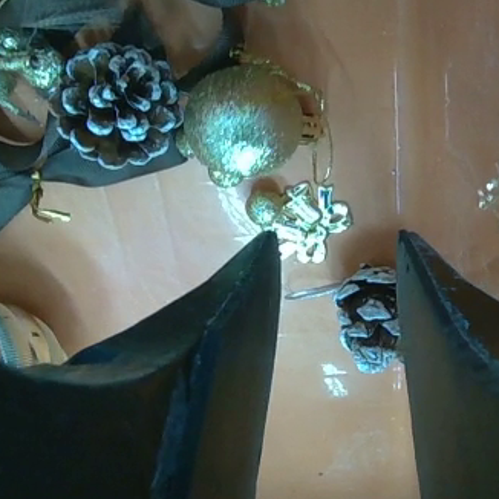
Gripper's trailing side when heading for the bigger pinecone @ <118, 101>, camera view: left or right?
Right

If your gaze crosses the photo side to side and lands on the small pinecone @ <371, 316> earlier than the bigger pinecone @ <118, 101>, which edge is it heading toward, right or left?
Left

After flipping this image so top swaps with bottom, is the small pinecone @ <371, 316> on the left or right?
Right

